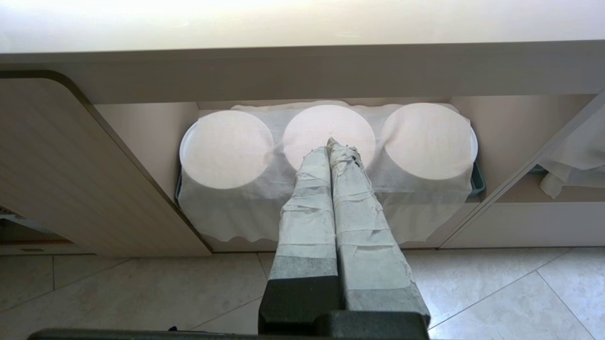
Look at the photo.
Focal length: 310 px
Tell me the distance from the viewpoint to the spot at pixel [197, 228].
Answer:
It's about 900 mm away.
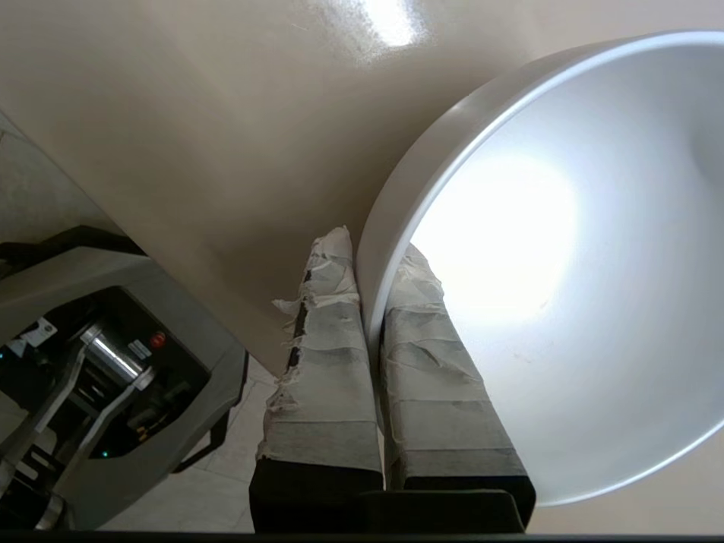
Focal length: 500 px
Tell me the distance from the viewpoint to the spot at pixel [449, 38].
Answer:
It's about 158 mm away.
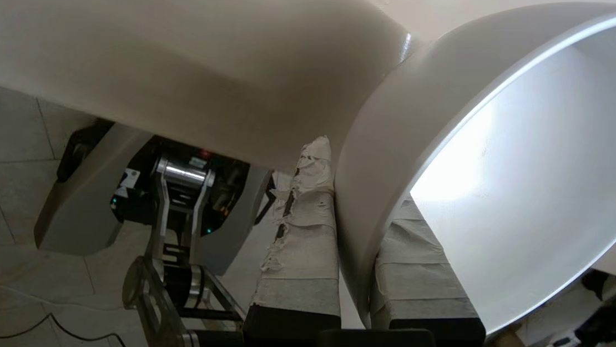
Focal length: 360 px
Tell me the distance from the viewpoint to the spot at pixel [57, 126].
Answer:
It's about 1044 mm away.
